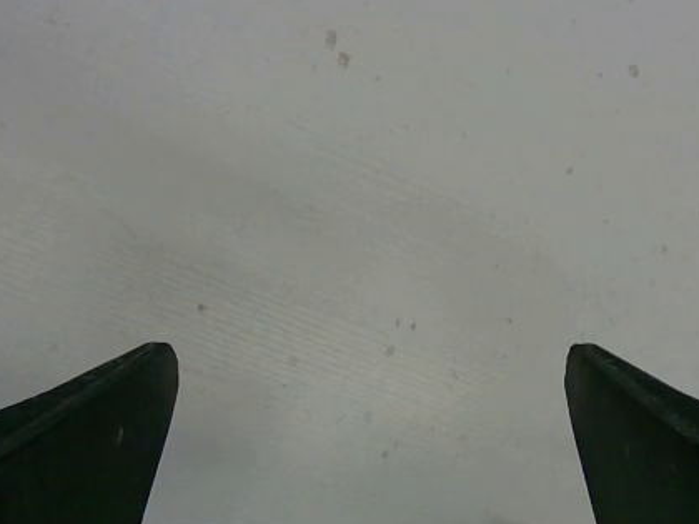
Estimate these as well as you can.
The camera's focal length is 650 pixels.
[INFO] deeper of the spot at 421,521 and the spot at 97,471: The spot at 421,521.
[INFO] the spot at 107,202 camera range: 10.5 in.
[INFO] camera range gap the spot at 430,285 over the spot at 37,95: 1.7 in.
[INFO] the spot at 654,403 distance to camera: 3.9 in.
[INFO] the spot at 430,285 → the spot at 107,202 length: 5.7 in.
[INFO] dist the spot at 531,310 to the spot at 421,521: 4.6 in.
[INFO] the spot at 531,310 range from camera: 12.8 in.
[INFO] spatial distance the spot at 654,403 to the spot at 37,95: 9.9 in.
